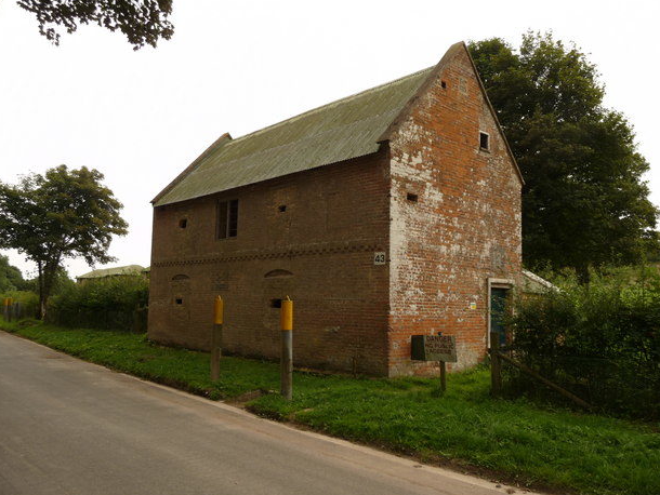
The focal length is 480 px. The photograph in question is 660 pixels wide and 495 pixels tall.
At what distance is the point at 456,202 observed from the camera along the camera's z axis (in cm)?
1371

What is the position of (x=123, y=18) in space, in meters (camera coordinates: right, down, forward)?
(-3.16, -3.51, 7.40)

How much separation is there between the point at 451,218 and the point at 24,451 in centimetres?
1092

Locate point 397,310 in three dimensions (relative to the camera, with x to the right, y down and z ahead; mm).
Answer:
(1636, 1533, 11705)

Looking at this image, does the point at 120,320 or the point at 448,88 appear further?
the point at 120,320

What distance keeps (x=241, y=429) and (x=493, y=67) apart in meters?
23.6

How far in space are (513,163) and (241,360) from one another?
1088cm

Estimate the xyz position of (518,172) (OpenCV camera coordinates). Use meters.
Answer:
(6.30, -2.51, 16.22)

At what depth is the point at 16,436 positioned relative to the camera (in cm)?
702

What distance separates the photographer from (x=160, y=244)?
66.8 feet

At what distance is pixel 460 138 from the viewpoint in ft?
46.4

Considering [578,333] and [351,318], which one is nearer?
[578,333]

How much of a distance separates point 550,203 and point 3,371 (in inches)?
895

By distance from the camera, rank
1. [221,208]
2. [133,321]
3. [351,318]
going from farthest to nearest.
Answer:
[133,321]
[221,208]
[351,318]

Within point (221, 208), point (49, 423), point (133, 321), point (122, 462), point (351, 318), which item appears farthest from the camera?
point (133, 321)

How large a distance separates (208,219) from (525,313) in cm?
1194

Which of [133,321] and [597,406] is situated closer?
[597,406]

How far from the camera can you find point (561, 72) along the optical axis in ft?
76.9

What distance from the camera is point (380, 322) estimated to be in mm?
11611

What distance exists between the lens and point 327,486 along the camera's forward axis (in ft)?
17.7

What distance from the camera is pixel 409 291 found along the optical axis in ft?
39.6

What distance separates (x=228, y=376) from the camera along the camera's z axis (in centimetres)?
1218

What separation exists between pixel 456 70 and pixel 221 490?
1294 cm
